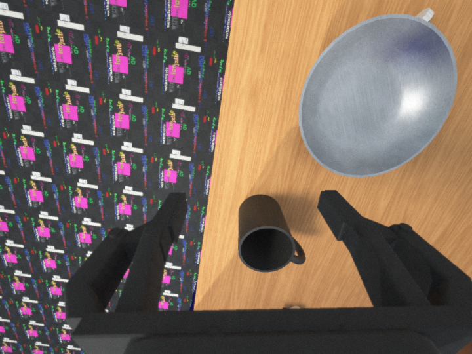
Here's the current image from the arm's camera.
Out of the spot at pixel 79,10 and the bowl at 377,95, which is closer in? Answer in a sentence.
Of the spot at pixel 79,10 and the bowl at 377,95, the camera is closer to the bowl at 377,95.
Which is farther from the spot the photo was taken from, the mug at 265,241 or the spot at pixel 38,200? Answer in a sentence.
Between the mug at 265,241 and the spot at pixel 38,200, the greater distance from the camera belongs to the spot at pixel 38,200.
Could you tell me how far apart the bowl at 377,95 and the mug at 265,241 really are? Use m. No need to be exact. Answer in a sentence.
distance from the bowl at 377,95 to the mug at 265,241 is roughly 0.24 m
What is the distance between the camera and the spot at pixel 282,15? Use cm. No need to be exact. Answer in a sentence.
The distance from the camera to the spot at pixel 282,15 is 22 cm.
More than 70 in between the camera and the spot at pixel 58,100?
No.
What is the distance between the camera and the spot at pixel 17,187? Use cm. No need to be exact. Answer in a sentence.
Looking through the camera, the spot at pixel 17,187 is about 112 cm away.
